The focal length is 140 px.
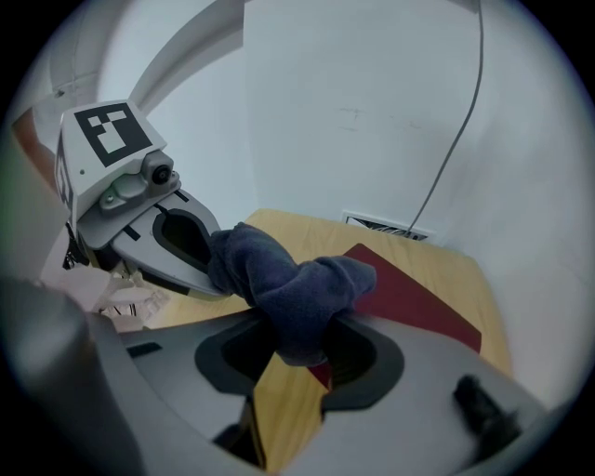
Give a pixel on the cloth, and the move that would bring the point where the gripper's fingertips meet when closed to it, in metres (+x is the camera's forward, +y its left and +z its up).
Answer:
(288, 283), offset (-0.021, -0.001, 0.024)

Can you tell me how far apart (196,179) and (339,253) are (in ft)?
1.421

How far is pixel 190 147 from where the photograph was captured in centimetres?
28.2

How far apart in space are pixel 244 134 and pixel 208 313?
0.503 meters

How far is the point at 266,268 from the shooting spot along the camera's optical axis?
0.092m

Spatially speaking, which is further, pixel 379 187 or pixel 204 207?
pixel 379 187

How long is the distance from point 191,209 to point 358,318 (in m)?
0.168

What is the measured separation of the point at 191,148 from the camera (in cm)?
28.8

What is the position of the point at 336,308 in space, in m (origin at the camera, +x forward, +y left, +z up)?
(0.082, -0.024, -0.045)

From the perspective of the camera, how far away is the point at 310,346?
81 mm

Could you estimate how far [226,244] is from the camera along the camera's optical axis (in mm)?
103

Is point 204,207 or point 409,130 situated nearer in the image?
point 204,207

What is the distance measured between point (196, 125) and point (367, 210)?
0.561m

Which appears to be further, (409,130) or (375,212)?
(375,212)

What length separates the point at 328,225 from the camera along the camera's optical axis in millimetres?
309

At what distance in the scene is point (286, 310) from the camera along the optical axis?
7.7 centimetres

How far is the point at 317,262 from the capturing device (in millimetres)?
98

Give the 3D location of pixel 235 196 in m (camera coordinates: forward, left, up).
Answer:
(0.486, 0.234, 0.153)

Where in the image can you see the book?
(410, 298)
